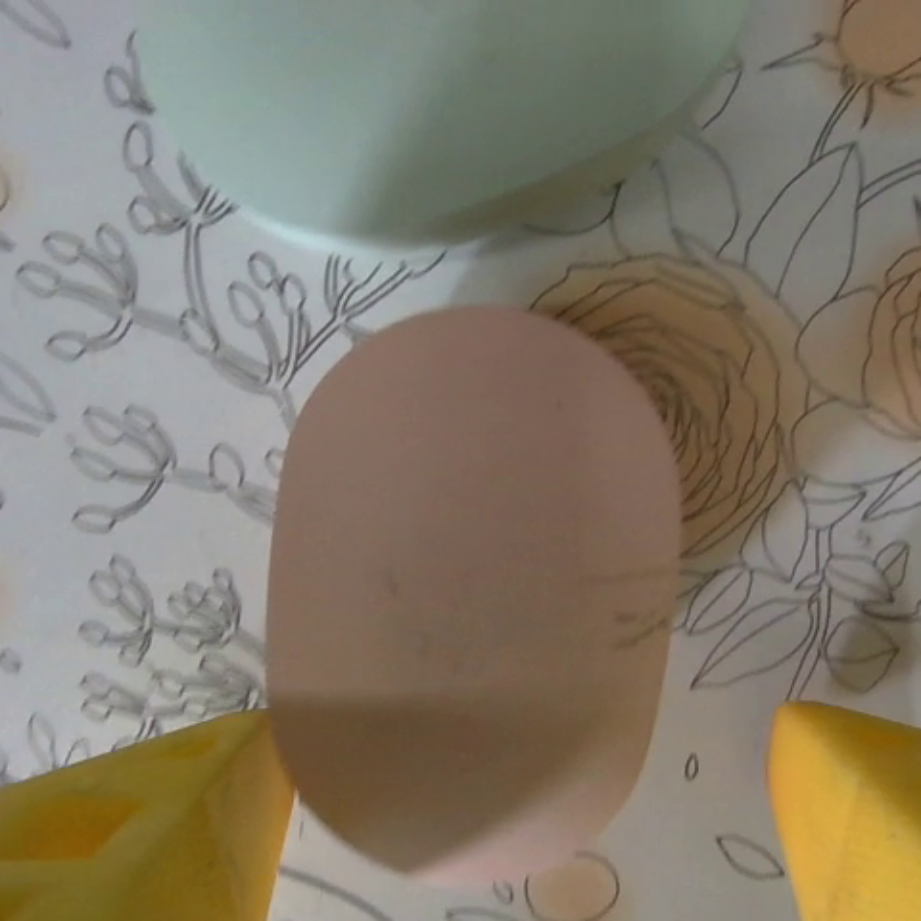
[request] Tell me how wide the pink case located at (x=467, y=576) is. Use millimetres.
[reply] around 40 mm
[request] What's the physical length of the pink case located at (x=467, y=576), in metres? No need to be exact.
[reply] around 0.06 m
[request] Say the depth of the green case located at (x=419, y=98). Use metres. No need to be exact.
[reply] around 0.07 m
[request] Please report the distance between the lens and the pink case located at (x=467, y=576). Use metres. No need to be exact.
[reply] around 0.07 m
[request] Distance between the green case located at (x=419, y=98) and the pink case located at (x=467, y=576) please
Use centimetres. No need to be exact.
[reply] around 4 cm
